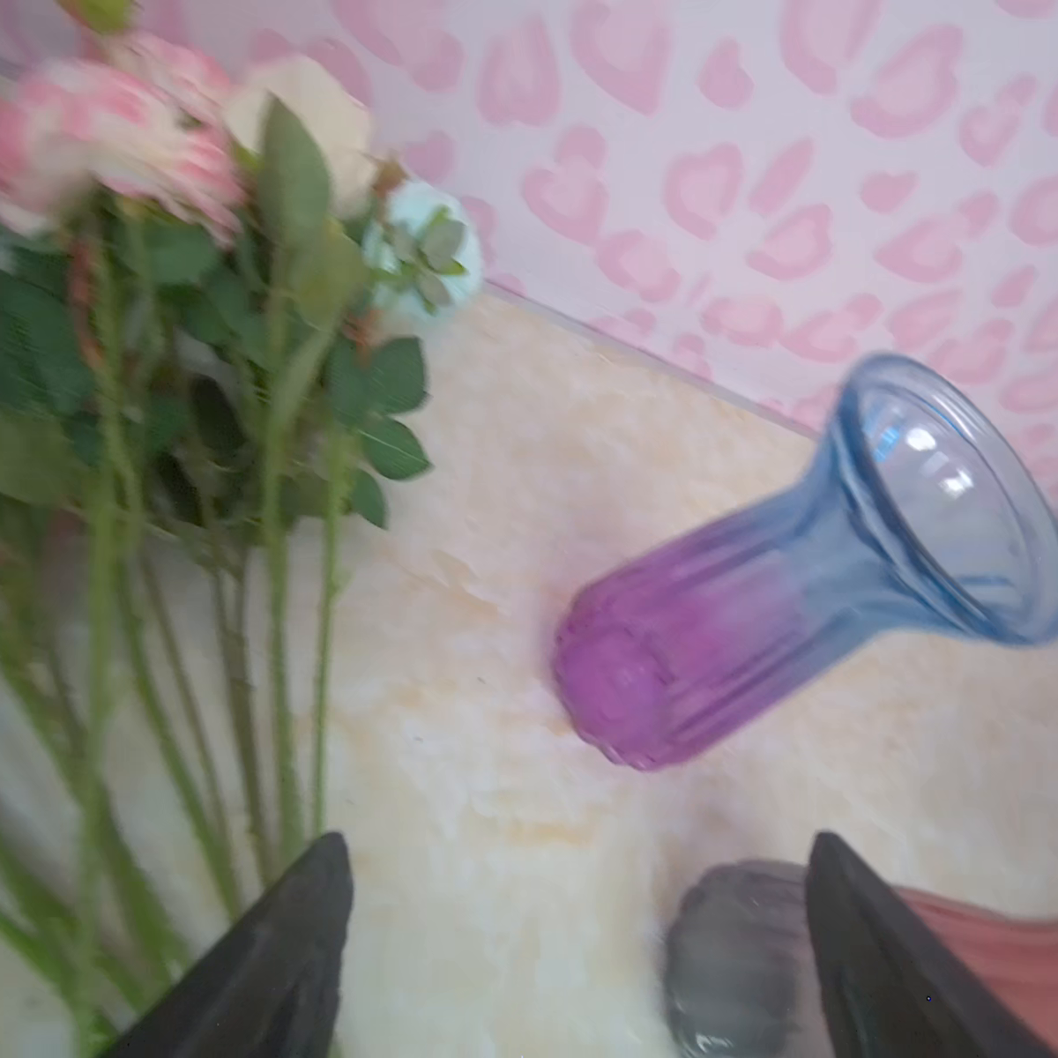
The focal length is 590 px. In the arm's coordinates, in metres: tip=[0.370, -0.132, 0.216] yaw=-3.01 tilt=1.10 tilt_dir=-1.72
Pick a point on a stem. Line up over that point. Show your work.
Stem: at (222, 831)
Where the gripper would land: (347, 903)
Gap right in the image ~ -0.053 m
Gap up in the image ~ 0.023 m
Image right, in the arm's axes = (cos(yaw), sin(yaw)) = (cos(-3.01), sin(-3.01)) = (-0.991, -0.131)
Image up, in the arm's axes = (-sin(yaw), cos(yaw)) = (0.131, -0.991)
Move = gap right * image right + gap up * image up = -0.053 * (-0.991, -0.131) + 0.023 * (0.131, -0.991) = (0.056, -0.016) m
Target = tip + move = (0.370, -0.132) + (0.056, -0.016) = (0.426, -0.148) m
Distance to move = sqrt(0.056**2 + (-0.016)**2) = 0.058 m
Lined up before the move (within 0.02 m)? 0.058 >= 0.02, so no
